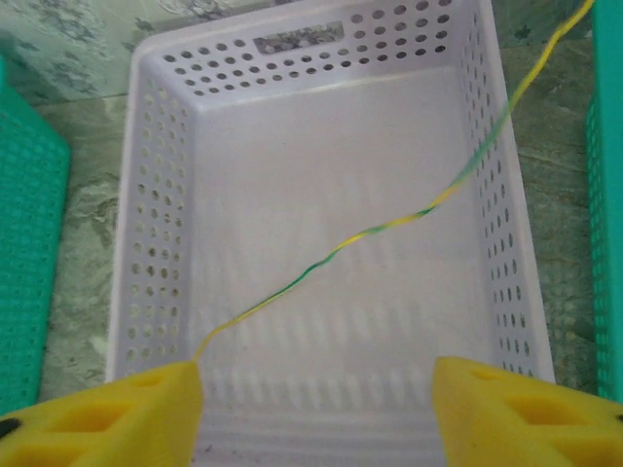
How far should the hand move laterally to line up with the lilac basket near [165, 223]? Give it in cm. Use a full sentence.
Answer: The side-to-side move that centers the gripper on the lilac basket near [165, 223] is 11.7 centimetres left.
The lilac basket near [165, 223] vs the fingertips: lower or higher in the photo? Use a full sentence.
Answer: In the photo, the lilac basket near [165, 223] appears higher than the fingertips.
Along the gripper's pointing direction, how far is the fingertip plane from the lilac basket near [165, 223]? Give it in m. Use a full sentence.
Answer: Looking down the gripper's axis, the fingertips are behind the lilac basket near [165, 223] by 0.207 metres.
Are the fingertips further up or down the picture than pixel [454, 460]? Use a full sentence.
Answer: The fingertips are further up in the picture.
